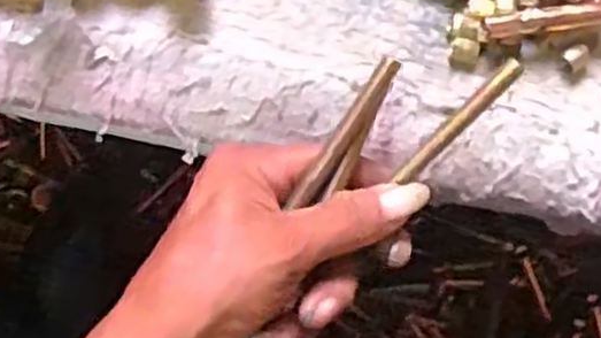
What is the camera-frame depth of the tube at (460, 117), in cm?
33.1
